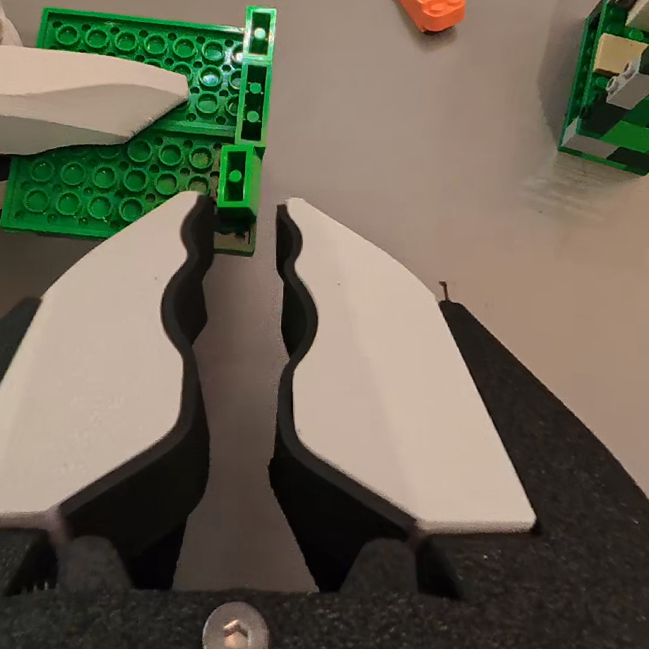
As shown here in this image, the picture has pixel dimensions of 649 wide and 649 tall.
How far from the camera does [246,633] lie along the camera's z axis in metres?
0.055

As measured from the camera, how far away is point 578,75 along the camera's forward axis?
0.226 metres

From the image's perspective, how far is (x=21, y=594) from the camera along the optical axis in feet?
0.189

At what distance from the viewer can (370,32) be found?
22.4 centimetres

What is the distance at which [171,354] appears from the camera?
0.270 ft

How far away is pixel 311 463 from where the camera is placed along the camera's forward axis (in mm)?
72
